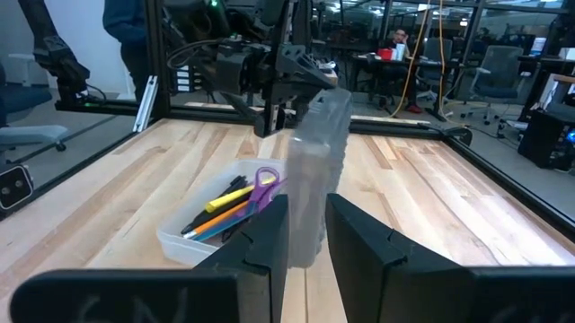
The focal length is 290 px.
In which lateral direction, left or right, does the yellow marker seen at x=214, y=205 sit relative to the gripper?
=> left
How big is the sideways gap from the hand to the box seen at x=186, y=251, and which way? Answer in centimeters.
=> 11.6 centimeters left
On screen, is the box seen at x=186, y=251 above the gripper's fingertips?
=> no
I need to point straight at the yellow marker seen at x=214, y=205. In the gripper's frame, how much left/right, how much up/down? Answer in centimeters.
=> 10.2 centimeters left, then 12.1 centimeters down
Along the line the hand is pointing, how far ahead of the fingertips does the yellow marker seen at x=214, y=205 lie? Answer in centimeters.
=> about 22.4 centimeters
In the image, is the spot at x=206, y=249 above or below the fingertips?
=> below
